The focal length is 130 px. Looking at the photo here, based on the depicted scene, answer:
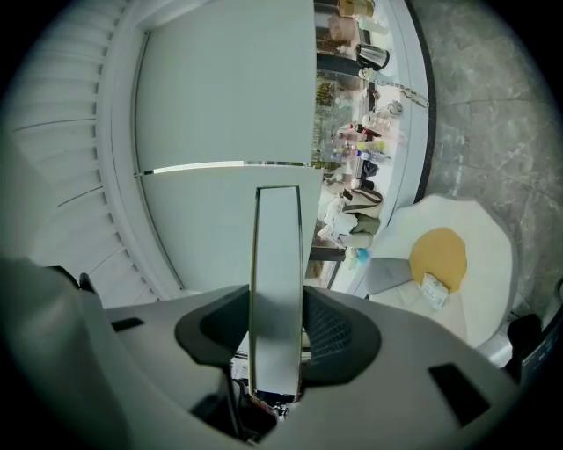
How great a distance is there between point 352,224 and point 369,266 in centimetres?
28.6

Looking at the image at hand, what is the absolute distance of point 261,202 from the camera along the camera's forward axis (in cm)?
11.5

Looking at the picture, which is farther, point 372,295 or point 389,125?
point 372,295

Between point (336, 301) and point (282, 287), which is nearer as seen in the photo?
point (336, 301)

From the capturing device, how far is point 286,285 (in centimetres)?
9.9

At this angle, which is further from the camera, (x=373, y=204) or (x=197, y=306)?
(x=373, y=204)

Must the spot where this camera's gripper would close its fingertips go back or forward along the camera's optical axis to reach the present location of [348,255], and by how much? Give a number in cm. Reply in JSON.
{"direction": "forward", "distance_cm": 78.8}

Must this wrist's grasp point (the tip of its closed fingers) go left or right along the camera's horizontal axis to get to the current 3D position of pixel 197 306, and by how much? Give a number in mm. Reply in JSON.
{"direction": "left", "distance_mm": 42}

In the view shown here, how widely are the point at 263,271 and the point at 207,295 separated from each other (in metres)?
0.05

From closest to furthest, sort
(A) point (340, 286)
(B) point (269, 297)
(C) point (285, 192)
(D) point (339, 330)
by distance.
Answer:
1. (D) point (339, 330)
2. (B) point (269, 297)
3. (C) point (285, 192)
4. (A) point (340, 286)

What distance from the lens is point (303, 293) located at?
98 mm

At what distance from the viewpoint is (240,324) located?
8.9cm

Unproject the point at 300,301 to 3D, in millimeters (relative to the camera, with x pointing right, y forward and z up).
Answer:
(15, 96, -63)

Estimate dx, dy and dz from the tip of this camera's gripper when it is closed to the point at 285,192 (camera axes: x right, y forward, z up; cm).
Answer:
(1.1, 1.0, 8.0)

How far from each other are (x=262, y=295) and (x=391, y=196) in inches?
32.61

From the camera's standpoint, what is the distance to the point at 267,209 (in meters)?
0.11

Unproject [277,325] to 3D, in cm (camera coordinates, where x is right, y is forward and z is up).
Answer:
(-0.3, 9.1, -8.4)

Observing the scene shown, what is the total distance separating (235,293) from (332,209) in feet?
2.31

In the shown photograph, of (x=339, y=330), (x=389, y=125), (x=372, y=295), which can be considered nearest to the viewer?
(x=339, y=330)

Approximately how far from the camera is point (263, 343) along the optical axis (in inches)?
3.38

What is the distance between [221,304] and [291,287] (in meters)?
0.05

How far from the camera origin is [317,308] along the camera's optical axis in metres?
0.08

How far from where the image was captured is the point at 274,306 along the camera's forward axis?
9.5 centimetres

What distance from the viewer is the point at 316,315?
83 mm

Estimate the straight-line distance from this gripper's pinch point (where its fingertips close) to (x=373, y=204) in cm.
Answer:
74.7

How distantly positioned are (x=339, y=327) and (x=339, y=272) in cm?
124.4

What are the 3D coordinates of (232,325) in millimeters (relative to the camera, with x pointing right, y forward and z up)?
(-35, 79, -76)
